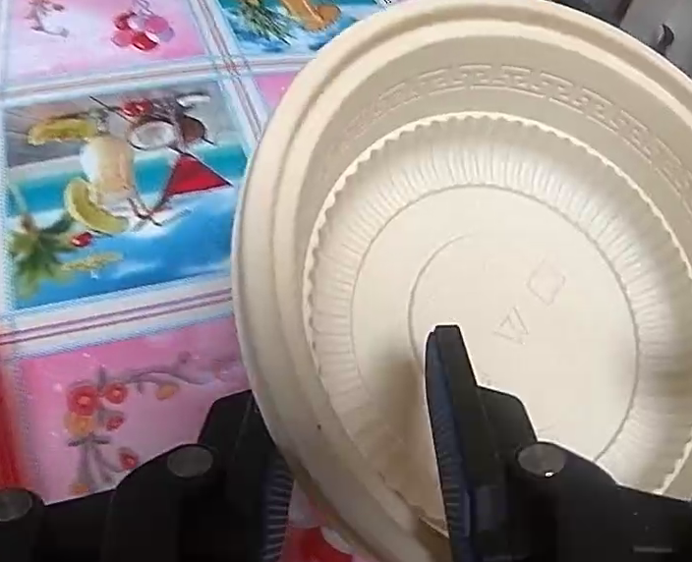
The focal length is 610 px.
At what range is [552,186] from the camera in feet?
0.549

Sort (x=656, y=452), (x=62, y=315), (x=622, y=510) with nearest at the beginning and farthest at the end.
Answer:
(x=622, y=510)
(x=656, y=452)
(x=62, y=315)

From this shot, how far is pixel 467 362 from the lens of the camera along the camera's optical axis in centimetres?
11.1

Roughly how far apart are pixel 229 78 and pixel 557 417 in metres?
0.268

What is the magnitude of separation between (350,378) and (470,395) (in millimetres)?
43

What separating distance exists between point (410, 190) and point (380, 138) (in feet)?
0.057

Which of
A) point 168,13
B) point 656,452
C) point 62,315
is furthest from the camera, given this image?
point 168,13

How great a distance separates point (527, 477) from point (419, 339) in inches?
2.79

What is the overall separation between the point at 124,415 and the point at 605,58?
20.1cm

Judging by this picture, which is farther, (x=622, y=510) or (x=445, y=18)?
(x=445, y=18)

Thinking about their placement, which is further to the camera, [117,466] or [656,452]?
[117,466]

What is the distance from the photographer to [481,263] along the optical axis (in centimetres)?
16.0

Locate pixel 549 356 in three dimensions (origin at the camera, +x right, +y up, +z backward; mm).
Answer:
(55, -21, -156)

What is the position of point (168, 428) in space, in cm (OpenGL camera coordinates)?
(-6.5, -5.6, -21.3)

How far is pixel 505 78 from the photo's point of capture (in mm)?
152

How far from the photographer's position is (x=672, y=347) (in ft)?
0.517

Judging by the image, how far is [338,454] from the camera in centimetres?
9.0

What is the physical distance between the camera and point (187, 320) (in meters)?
0.241

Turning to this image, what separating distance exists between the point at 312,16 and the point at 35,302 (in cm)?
27.7

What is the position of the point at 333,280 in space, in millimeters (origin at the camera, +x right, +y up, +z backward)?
(-3, 0, -142)

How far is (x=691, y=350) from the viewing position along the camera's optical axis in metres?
0.155

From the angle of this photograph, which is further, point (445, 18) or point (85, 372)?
point (85, 372)

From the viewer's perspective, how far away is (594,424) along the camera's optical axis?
0.498ft
